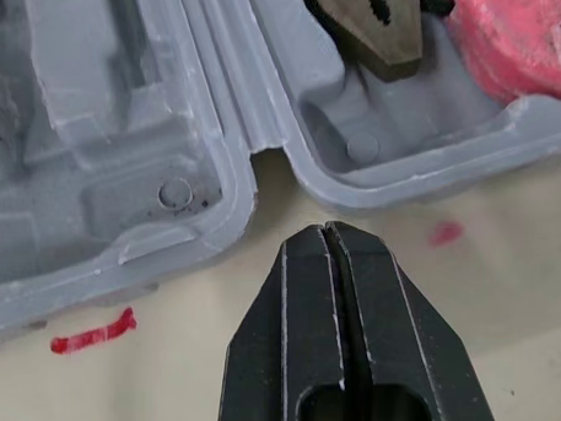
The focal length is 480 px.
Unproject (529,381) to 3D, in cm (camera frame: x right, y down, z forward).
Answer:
(5.4, 3.7, 10.4)

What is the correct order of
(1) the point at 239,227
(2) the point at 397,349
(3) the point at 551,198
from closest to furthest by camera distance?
(2) the point at 397,349
(1) the point at 239,227
(3) the point at 551,198

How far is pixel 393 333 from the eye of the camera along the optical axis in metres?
0.063

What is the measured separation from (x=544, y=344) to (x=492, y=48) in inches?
2.68

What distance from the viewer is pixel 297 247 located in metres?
0.087

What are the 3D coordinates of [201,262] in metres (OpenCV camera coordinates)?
(-0.015, 0.010, 0.093)

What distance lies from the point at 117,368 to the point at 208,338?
2.1cm

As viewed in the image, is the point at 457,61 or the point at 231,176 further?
the point at 457,61

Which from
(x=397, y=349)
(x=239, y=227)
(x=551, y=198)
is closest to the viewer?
(x=397, y=349)

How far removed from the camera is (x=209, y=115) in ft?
0.339

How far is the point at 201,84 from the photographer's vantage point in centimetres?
10.6

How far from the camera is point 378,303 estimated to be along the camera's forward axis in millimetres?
67

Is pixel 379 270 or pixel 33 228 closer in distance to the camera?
pixel 379 270

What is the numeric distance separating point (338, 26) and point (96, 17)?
0.059 meters

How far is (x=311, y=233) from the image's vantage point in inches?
3.74

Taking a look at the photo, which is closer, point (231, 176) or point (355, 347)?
point (355, 347)

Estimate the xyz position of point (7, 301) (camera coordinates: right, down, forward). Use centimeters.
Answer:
(-5.1, 1.7, 9.0)

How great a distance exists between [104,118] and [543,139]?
9.6 cm

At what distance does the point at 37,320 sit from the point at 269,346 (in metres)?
0.057

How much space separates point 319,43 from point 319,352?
0.077m

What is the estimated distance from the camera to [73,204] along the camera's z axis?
0.360ft

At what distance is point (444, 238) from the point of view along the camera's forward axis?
0.113 metres

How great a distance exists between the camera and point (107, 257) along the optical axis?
0.305 feet
